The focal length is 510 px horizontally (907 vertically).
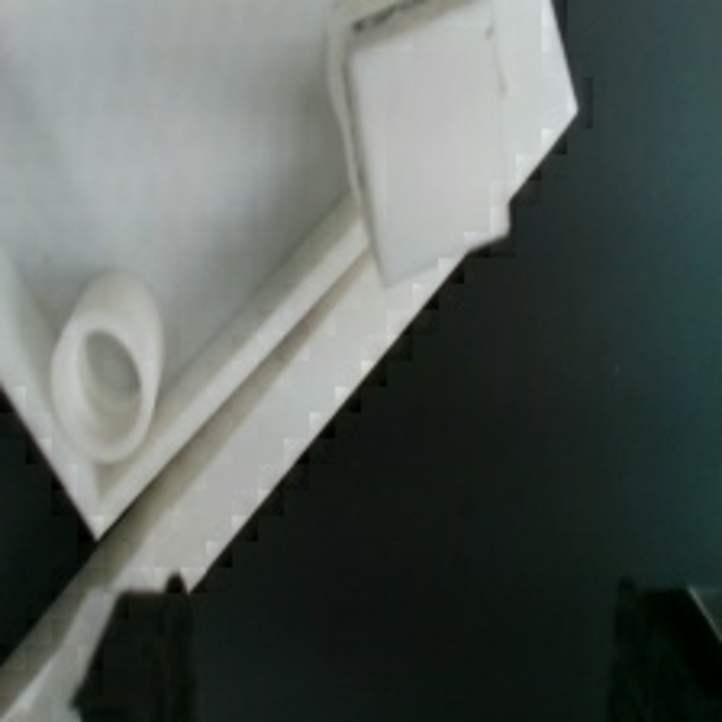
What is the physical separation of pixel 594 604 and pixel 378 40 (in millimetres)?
241

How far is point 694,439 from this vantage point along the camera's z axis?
262 millimetres

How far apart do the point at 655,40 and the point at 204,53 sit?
177mm

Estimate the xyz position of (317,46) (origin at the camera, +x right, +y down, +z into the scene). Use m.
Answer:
(-0.018, -0.063, 0.184)

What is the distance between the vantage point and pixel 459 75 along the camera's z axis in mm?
105

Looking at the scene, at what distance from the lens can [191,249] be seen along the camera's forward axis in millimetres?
193

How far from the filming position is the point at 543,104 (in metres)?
0.18

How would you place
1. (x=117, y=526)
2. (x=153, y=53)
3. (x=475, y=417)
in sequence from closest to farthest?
1. (x=153, y=53)
2. (x=117, y=526)
3. (x=475, y=417)

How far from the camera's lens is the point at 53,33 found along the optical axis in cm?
16.9

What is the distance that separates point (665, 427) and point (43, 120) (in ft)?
0.92

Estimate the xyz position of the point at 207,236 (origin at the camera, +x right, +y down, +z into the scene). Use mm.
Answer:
(-60, -25, 193)

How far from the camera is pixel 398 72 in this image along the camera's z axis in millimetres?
104

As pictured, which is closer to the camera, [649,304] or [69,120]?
[69,120]

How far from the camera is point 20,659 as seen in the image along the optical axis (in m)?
0.21

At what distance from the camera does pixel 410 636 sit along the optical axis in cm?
26.1

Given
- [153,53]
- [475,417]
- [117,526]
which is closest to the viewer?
[153,53]

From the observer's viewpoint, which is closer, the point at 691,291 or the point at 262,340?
the point at 262,340

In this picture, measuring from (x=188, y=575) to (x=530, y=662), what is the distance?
18.5cm

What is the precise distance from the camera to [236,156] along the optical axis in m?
0.19

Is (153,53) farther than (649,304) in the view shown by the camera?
No

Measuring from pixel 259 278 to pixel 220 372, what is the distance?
29 mm

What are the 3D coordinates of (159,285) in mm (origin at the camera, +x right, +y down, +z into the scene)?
(-79, -15, 194)

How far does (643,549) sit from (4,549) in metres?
0.31
